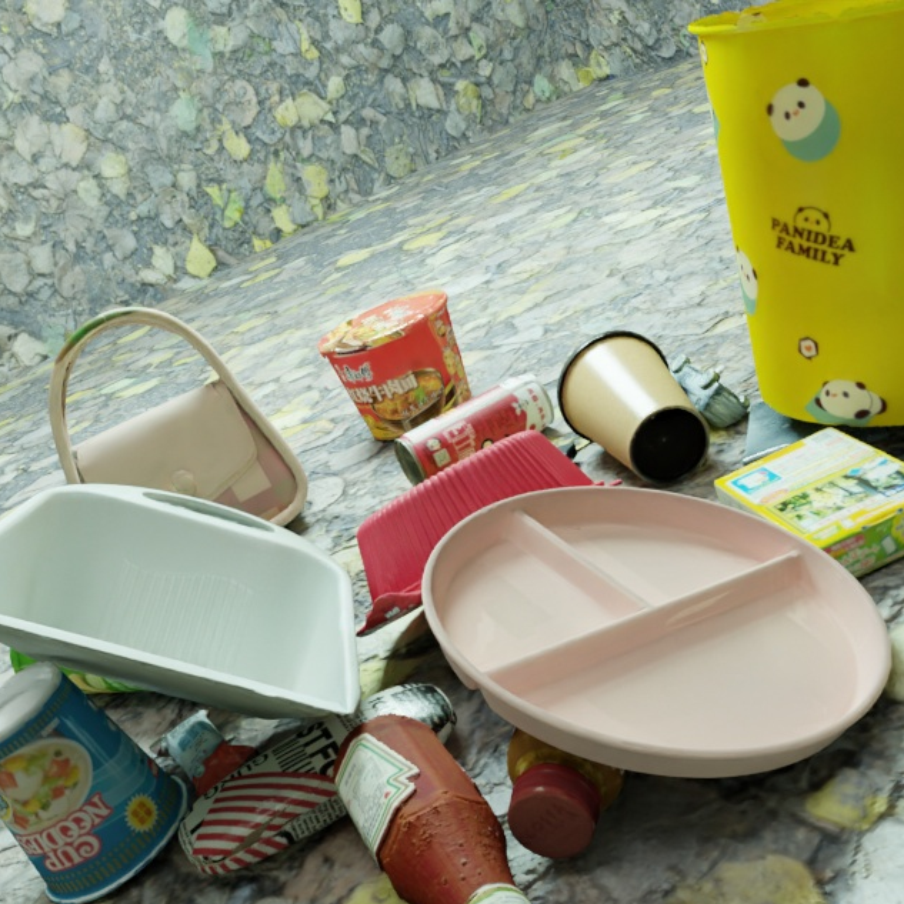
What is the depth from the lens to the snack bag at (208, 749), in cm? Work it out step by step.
Edge pixels: (192, 798), (256, 749)
Actual span across the line of sight ≈ 4.9 cm
Apparent span = √((256 - 192)² + (798 - 749)²) = 81 px
Focal length ≈ 1310 px
Depth = focal length × actual span / apparent span = 1310 × 4.9 / 81 = 79.2 cm
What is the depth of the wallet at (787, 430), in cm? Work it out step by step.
Edge pixels: (741, 461), (823, 425)
Actual span across the line of sight ≈ 6.3 cm
Apparent span = √((823 - 741)² + (461 - 425)²) = 90 px
Depth = focal length × actual span / apparent span = 1310 × 6.3 / 90 = 91.7 cm
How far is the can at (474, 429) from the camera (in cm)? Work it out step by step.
Edge pixels: (397, 459), (548, 396)
Actual span across the line of sight ≈ 14.0 cm
Apparent span = √((548 - 397)² + (459 - 396)²) = 164 px
Depth = focal length × actual span / apparent span = 1310 × 14.0 / 164 = 111.8 cm
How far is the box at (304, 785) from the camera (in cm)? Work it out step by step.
Edge pixels: (185, 852), (444, 693)
Actual span across the line of sight ≈ 16.5 cm
Apparent span = √((444 - 185)² + (852 - 693)²) = 304 px
Depth = focal length × actual span / apparent span = 1310 × 16.5 / 304 = 71.1 cm
